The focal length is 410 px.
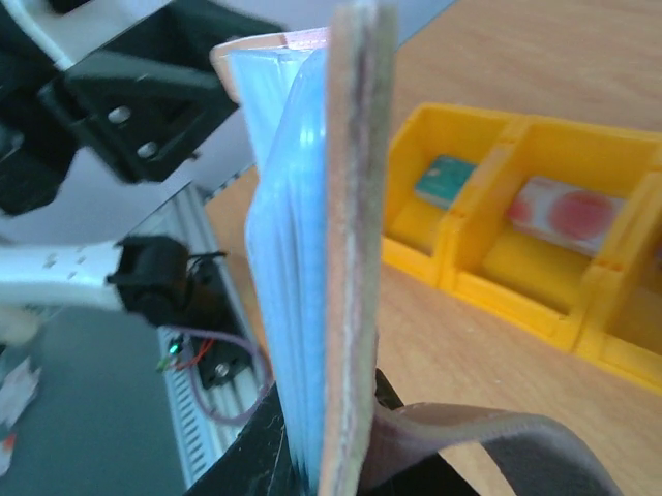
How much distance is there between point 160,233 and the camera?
0.72m

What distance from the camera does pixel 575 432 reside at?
0.30 metres

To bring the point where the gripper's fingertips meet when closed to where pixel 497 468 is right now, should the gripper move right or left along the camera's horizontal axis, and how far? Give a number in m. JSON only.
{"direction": "right", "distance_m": 0.131}

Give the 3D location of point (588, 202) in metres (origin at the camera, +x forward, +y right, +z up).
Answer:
(0.362, 0.234, 0.039)

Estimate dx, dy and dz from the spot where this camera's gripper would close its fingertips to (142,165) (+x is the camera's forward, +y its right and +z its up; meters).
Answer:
(0.115, -0.097, 0.075)

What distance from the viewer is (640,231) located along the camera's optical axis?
0.28m

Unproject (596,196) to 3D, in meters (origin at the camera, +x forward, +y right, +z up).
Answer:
(0.361, 0.240, 0.043)

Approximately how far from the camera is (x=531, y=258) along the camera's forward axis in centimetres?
38.3

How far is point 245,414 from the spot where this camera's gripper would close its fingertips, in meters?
0.39

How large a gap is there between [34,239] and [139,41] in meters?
0.65

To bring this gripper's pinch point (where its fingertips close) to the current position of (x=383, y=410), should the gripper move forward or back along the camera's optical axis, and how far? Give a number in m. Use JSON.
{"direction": "back", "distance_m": 0.029}

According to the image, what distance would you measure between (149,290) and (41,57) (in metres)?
0.25

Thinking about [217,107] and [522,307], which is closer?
[217,107]

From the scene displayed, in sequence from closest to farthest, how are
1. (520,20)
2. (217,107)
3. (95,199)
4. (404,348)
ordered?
(217,107), (404,348), (520,20), (95,199)

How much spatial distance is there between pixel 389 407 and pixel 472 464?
308 millimetres

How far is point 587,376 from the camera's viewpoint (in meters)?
0.32

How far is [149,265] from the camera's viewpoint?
42.9 cm

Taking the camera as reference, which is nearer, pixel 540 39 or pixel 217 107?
pixel 217 107

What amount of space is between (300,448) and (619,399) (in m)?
0.34

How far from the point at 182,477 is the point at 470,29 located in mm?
713

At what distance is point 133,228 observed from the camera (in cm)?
76.6

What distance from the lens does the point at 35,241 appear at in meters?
0.70

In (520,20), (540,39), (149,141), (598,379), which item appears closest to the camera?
(149,141)

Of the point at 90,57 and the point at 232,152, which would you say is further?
the point at 232,152

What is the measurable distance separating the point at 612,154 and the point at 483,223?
116 millimetres

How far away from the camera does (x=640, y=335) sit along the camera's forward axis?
1.026 ft

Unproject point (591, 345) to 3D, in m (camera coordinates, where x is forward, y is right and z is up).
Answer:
(0.290, 0.189, -0.072)
